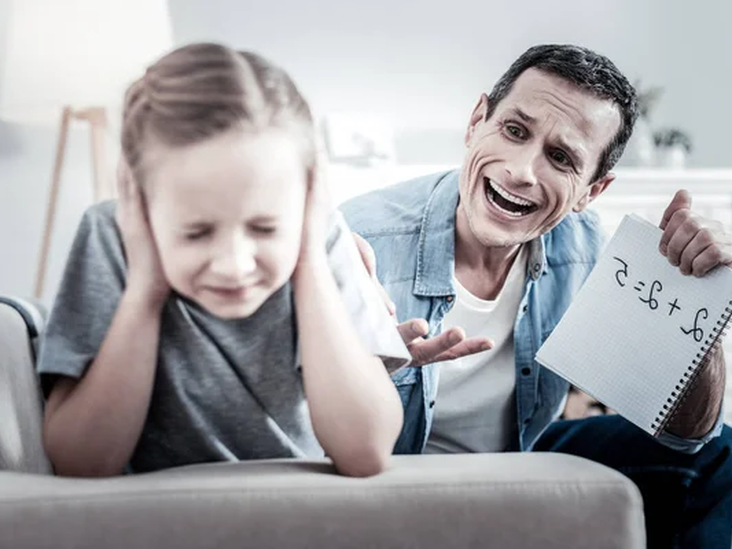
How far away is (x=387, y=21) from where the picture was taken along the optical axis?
2.06 m

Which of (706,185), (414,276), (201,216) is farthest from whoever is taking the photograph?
(706,185)

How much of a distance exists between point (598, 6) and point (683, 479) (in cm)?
120

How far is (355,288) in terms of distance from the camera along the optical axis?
69cm

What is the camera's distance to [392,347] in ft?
2.24

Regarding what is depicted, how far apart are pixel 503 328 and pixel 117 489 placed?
47 centimetres

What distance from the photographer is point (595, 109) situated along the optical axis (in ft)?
2.87

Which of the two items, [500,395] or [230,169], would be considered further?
[500,395]

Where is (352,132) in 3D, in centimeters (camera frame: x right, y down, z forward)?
(-2, -21, 142)

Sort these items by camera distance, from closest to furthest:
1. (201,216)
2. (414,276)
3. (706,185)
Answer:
(201,216) < (414,276) < (706,185)

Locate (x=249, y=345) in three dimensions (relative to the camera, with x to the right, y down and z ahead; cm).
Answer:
(-8, 5, 67)

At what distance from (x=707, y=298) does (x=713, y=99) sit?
1684 millimetres

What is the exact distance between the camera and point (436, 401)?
0.97 m

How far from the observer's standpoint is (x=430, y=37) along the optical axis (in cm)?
207

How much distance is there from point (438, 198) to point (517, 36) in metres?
1.07

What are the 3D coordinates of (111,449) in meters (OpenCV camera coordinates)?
(-0.17, 0.12, 0.64)

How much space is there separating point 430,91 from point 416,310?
1134 mm

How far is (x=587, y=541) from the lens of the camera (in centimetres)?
63

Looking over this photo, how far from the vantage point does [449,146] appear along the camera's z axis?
1969 mm

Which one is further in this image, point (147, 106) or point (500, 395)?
point (500, 395)

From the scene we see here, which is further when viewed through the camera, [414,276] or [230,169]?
[414,276]

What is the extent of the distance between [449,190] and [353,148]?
0.38 meters

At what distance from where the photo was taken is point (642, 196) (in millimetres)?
2113
